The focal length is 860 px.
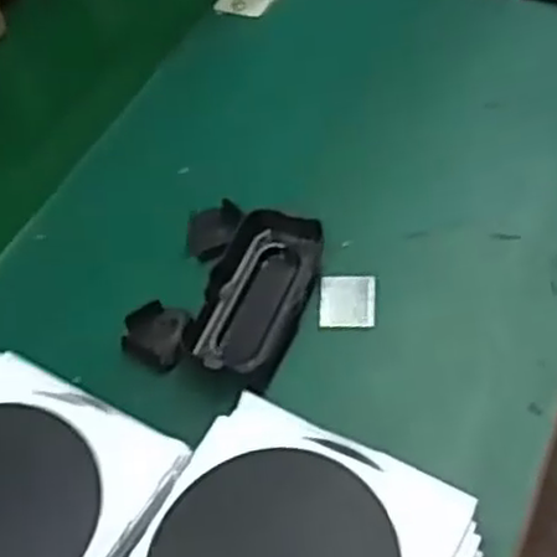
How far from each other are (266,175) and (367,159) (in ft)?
0.229

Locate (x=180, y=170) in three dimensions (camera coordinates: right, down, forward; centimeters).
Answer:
(-6.6, -7.3, 58.2)

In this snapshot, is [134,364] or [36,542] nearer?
[36,542]

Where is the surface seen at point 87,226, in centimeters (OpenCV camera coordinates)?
(-12.1, -3.3, 55.5)

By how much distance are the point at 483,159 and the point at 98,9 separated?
0.424 meters

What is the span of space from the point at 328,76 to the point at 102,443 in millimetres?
356

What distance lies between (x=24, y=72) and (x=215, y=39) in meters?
0.176

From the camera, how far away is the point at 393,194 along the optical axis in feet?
1.839

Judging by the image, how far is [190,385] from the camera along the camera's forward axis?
1.574ft

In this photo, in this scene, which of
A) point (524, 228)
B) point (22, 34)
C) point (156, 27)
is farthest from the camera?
point (156, 27)

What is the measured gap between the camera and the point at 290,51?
25.50 inches

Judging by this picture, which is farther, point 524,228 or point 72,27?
point 72,27

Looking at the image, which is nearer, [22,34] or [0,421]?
[0,421]

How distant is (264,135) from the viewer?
59.9cm

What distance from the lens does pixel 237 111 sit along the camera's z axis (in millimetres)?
616

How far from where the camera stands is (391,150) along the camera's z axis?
579 millimetres

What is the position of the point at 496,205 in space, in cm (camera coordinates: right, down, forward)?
(13.9, -4.6, 53.4)

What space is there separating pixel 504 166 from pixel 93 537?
34.3 centimetres

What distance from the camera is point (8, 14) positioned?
746 millimetres

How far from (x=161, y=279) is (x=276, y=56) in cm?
21.6

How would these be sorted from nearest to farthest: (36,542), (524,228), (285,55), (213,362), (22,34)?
(36,542) → (213,362) → (524,228) → (285,55) → (22,34)

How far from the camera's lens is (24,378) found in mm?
389

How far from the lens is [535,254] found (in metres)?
0.508
